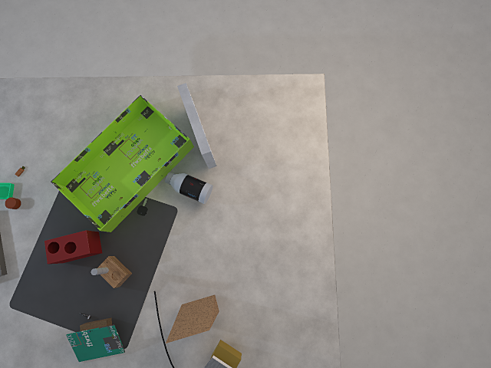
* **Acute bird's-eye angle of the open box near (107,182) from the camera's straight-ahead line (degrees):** 47
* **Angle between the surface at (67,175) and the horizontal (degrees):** 90
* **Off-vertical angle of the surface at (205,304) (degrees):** 12
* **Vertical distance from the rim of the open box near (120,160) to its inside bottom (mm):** 63
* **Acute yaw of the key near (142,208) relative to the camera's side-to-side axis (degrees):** 73
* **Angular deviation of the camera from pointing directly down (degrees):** 11
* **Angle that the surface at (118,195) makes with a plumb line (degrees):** 90
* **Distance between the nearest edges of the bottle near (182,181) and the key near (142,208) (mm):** 66
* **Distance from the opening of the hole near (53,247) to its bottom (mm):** 37
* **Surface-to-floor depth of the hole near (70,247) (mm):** 30
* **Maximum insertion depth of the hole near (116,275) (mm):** 5
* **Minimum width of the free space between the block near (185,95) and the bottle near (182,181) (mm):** 39
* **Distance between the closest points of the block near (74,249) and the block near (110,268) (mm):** 28
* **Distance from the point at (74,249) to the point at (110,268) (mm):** 101
